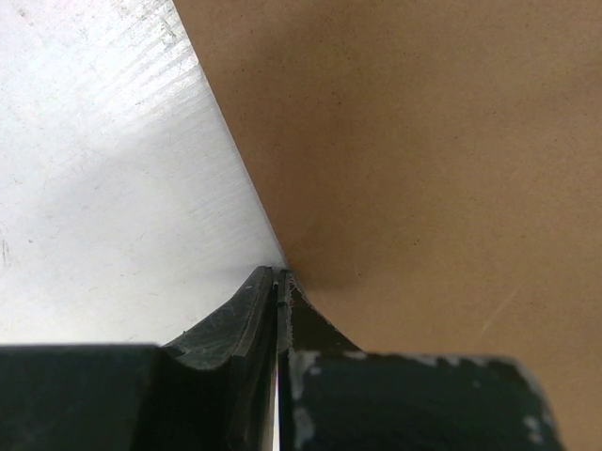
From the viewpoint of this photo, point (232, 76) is 11.2 cm away.
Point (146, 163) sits 12.4 cm from the camera.
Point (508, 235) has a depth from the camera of 13.4 cm.
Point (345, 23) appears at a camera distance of 10.4 cm.
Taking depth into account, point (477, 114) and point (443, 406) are 10.4 cm apart.
